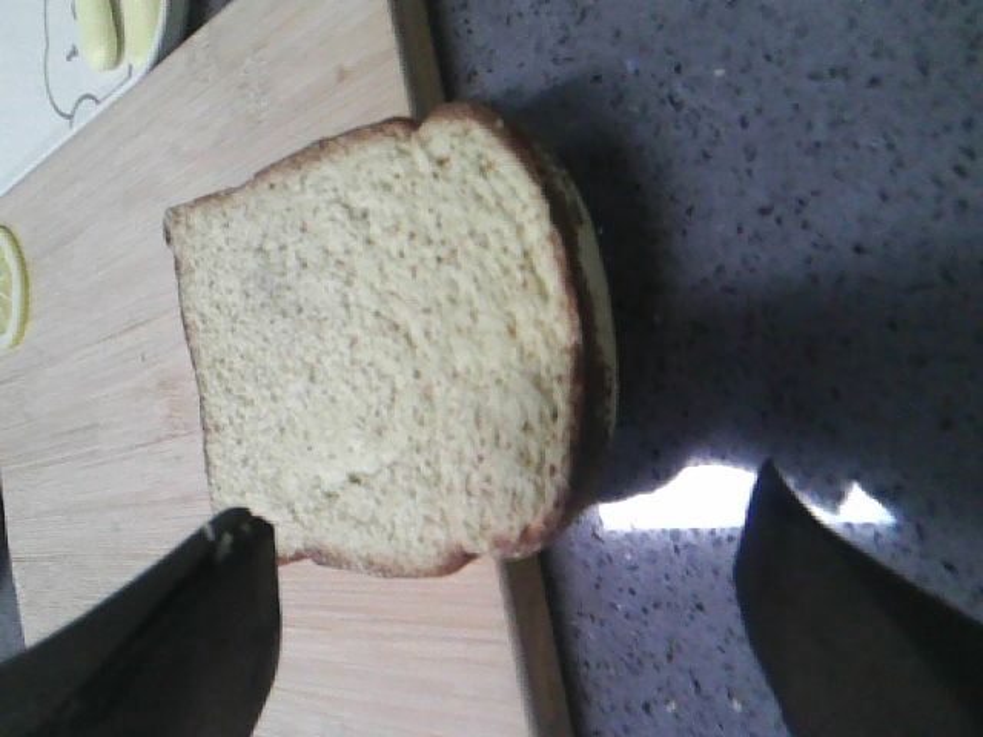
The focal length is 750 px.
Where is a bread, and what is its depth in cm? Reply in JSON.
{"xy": [397, 310], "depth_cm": 18.4}
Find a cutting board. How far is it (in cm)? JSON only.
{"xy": [446, 656], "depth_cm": 20.6}
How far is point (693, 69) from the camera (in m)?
0.171
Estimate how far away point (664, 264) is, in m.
0.177
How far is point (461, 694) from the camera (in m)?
0.203
